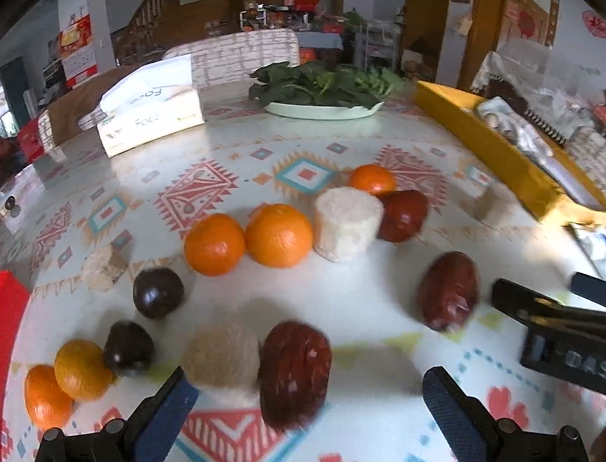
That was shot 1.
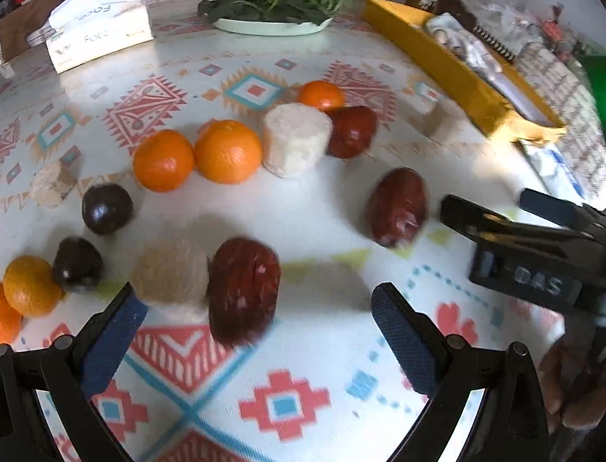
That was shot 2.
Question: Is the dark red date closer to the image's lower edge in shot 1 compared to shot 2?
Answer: yes

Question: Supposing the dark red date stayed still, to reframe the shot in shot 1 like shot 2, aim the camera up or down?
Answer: down

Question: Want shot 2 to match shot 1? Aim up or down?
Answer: up

